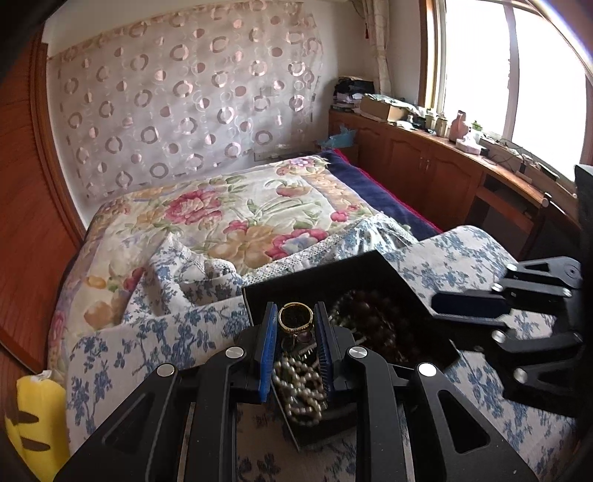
**Question:** how far between the flowered cushion at pixel (148, 334) and the surface at (376, 382)
Answer in m. Number only.
**Answer:** 0.227

**Question:** The flowered cushion at pixel (148, 334) is how far from the camera in m? Number only.
**Answer:** 0.192

**Question:** What distance separates the surface at (122, 182) from the camera in m? Number only.
**Answer:** 1.431

**Question:** Is the separation between the surface at (434, 191) and the camera under 0.9 m?
**Answer:** no

**Question:** Please compute the straight-line distance between the surface at (383, 290) and the surface at (267, 369). Answer in m. Number only.
**Answer:** 0.150

**Question:** For this image, is the surface at (452, 356) less than 0.19 m away from the camera?
**Answer:** yes

**Question:** please estimate depth for the surface at (383, 290)
Answer in m. Number only.
**Answer:** 0.196

